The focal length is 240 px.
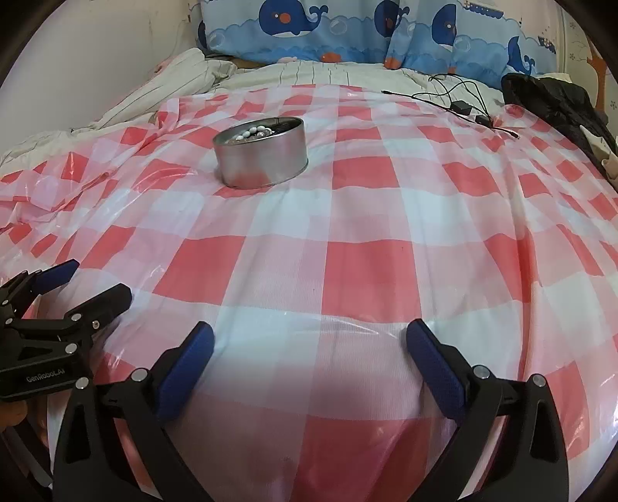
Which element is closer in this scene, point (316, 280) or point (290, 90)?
point (316, 280)

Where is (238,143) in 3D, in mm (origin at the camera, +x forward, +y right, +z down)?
(187, -64, -103)

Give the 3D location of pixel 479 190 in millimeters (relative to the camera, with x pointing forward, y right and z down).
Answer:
(171, 155, -63)

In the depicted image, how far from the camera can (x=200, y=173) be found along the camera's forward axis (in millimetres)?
237

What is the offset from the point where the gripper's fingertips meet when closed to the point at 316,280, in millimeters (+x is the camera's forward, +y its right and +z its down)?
(7, 2, -25)

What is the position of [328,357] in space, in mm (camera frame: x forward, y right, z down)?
(104, 8, 46)

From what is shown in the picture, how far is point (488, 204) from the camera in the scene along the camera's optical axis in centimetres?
15.9

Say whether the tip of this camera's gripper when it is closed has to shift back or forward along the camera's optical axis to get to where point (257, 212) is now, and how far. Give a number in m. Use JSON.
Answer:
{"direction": "forward", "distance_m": 0.049}

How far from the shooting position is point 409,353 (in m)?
0.100

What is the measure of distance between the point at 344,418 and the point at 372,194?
154 mm

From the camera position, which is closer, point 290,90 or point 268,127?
point 268,127

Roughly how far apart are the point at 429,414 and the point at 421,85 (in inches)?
32.60

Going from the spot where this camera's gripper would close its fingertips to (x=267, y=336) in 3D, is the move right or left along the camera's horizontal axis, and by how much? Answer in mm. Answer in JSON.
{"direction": "left", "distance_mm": 23}

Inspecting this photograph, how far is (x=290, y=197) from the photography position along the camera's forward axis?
0.605 feet

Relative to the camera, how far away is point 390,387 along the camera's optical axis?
91mm

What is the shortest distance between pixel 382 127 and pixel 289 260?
247 millimetres

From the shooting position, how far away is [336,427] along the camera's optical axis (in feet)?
0.264

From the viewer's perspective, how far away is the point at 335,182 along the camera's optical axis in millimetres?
192

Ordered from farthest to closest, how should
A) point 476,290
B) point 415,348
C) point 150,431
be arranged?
1. point 476,290
2. point 415,348
3. point 150,431

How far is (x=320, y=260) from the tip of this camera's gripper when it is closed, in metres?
0.040

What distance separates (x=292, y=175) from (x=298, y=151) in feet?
0.085

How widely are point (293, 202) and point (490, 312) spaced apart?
157mm

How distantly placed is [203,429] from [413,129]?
1.182 ft

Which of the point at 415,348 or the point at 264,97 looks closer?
the point at 415,348

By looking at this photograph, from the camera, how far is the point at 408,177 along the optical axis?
0.617 feet

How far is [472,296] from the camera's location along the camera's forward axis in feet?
0.372

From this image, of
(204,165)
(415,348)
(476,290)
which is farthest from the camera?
(204,165)
